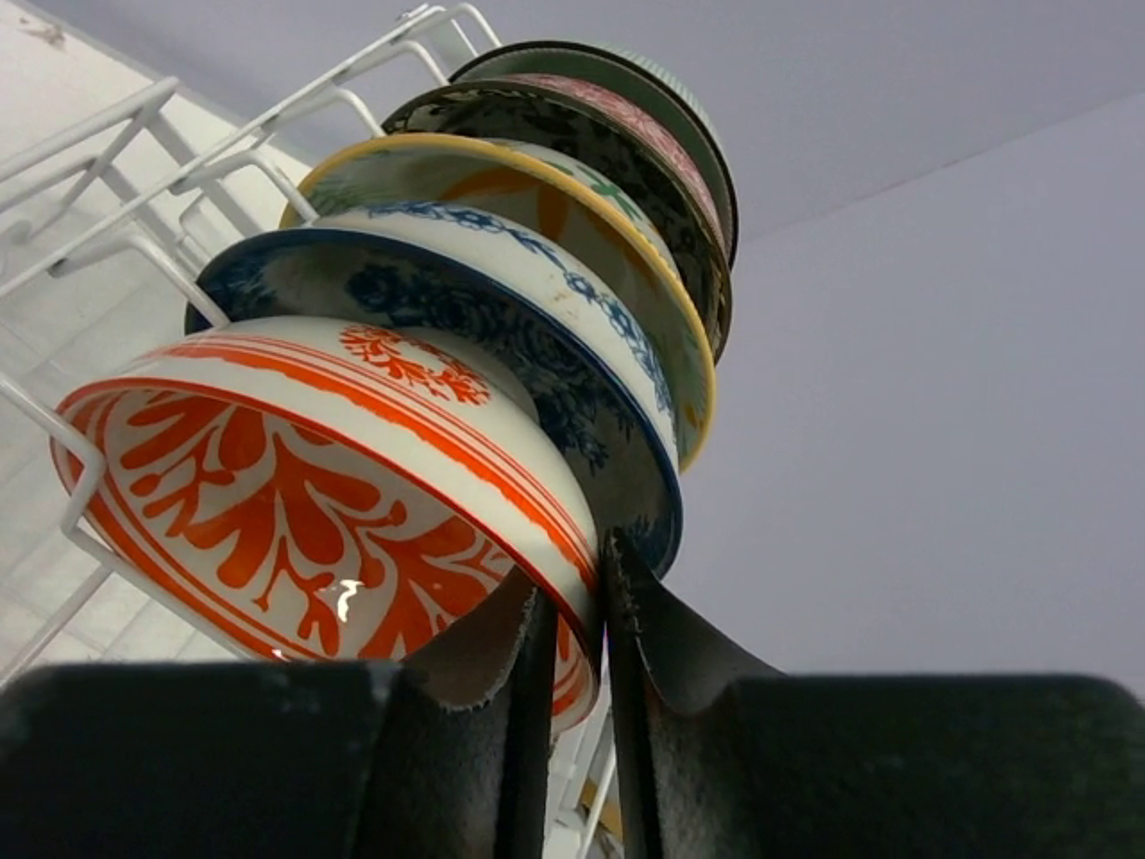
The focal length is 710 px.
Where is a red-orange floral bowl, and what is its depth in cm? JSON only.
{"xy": [324, 484], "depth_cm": 18.0}
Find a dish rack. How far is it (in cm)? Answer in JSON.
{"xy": [176, 222], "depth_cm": 36.4}
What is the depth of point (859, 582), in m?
0.543
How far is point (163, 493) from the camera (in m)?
0.156
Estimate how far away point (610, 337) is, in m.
0.131
